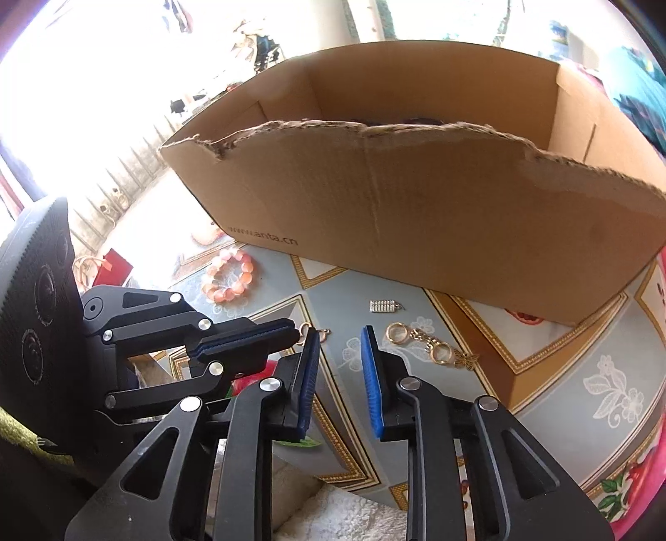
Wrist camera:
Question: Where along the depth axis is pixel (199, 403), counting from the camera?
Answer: 6.5 cm.

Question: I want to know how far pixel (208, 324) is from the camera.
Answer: 11.9 cm.

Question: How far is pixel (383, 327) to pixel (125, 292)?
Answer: 15.9 cm.

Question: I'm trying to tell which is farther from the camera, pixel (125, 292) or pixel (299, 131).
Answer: Pixel (125, 292).

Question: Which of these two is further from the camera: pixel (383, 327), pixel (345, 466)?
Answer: Pixel (383, 327).

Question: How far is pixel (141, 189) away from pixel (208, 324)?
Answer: 235.6 cm.

